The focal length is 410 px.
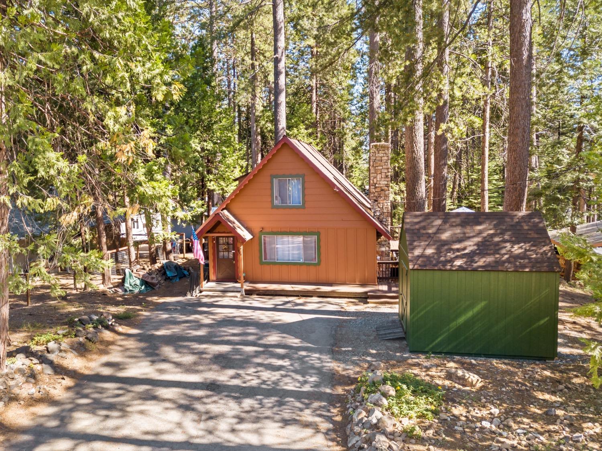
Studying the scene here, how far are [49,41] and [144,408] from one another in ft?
26.6

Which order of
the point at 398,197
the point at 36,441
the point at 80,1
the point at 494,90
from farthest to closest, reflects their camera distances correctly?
the point at 398,197
the point at 494,90
the point at 80,1
the point at 36,441

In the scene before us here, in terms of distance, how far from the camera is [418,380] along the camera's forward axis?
26.9 ft

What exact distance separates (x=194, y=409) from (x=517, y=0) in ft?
43.5

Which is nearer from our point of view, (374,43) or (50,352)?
(50,352)

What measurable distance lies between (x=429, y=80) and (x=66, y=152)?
34.9 ft

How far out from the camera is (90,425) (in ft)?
24.3

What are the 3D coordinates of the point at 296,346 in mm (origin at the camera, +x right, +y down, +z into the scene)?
(-115, 3313, 11133)

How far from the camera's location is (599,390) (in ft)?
26.0

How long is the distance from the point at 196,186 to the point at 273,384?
2039 centimetres

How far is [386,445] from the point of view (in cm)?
610

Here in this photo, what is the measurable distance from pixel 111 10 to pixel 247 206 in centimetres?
944

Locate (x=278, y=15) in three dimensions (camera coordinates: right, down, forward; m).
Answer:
(-1.19, -11.05, 21.38)

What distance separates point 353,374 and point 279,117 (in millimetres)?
15592

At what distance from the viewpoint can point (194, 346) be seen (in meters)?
11.1

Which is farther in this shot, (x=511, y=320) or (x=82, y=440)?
(x=511, y=320)

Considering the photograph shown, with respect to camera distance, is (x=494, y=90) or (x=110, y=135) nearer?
(x=110, y=135)

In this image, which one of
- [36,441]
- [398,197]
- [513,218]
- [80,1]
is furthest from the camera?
[398,197]

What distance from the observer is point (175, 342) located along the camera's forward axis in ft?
37.5

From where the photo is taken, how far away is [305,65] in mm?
35250

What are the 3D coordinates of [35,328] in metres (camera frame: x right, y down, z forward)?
(-7.66, 2.97, 11.72)

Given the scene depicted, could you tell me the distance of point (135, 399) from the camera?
830cm

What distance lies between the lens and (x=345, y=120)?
37.0m
